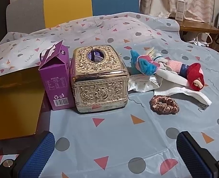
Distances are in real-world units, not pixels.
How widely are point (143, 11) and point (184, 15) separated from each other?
37.4cm

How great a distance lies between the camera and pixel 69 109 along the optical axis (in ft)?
1.157

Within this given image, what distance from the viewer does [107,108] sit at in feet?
1.116

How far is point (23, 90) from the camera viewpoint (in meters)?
0.426

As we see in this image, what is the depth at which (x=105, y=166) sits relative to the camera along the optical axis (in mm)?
234

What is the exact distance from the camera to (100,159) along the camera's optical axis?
0.807 ft

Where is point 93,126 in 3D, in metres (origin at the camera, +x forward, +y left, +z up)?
(0.310, 0.035, -0.081)

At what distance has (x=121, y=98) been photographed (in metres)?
0.335

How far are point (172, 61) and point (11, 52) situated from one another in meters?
0.764

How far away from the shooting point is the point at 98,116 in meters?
0.336

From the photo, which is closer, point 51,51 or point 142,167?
point 142,167

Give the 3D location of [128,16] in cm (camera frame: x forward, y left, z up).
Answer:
(92.4, -12.6, 49.5)

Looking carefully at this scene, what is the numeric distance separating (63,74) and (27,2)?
1.090 m

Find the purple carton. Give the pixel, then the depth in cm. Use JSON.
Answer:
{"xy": [57, 79], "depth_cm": 30.7}

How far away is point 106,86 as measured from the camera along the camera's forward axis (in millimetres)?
307

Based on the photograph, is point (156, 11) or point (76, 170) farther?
point (156, 11)

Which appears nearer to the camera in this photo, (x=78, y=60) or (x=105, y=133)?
(x=105, y=133)

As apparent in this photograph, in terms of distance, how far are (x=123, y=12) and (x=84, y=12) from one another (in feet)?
1.001
